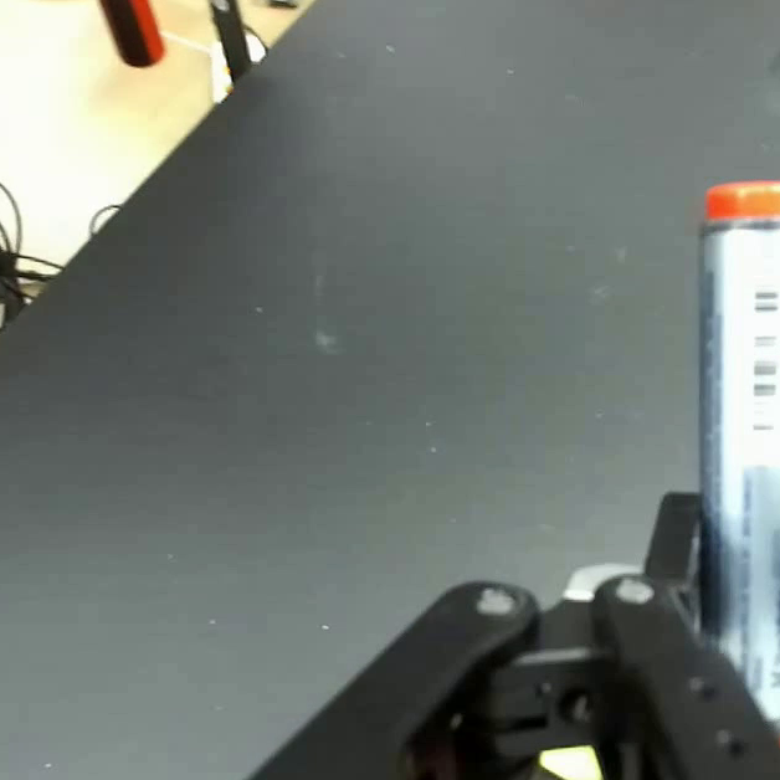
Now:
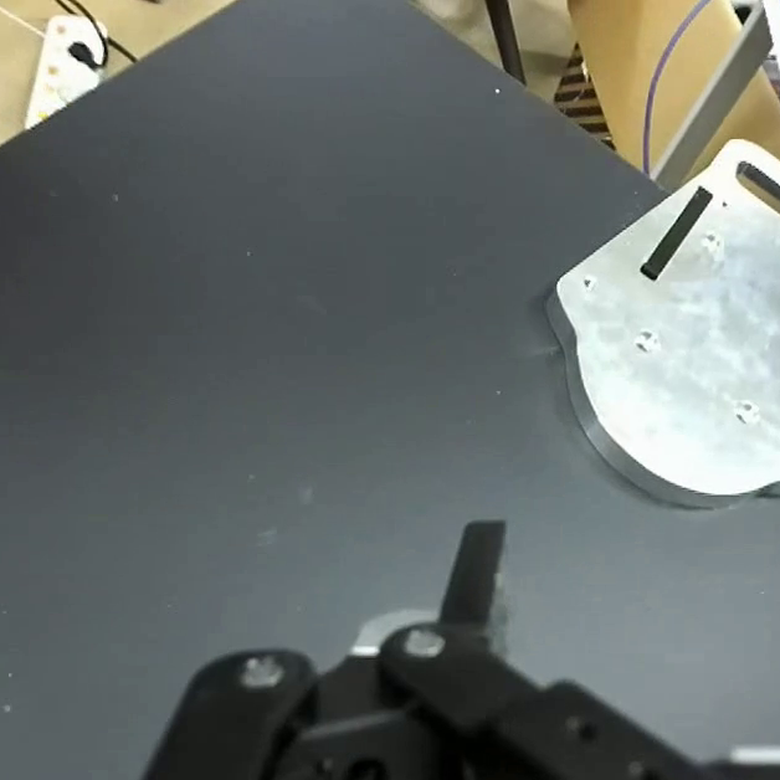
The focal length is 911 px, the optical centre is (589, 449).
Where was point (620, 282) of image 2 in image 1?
out of view
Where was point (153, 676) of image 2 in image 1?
[540, 412]
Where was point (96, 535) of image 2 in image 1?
[459, 310]
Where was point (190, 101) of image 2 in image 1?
out of view
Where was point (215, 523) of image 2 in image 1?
[551, 288]
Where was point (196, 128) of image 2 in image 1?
out of view
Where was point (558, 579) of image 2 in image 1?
out of view
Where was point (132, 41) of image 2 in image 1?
hidden
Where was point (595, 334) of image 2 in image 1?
out of view
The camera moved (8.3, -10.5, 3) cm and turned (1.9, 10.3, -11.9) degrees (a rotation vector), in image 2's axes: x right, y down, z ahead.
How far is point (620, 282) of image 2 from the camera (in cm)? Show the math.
In image 1: out of view, so can't triangulate
Estimated depth ~ 52.4 cm
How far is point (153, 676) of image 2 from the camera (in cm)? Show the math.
In image 1: (540, 412)
Lens distortion: small
With the camera's turn undone = (540, 412) rotated by (-1.9, -10.3, 11.9) degrees = (380, 415)
Shift in y = 415 - 676 = -261 px
Pixels from centre = 415 - 449 = -34 px
Depth = (focal length * move down - pixels from centre * move ahead) / shift = (911 * (-10.5) - (-34) * 3) / (-261) = (-9565.5 - (-102)) / (-261) = -9463.5 / (-261) = 36.3 cm
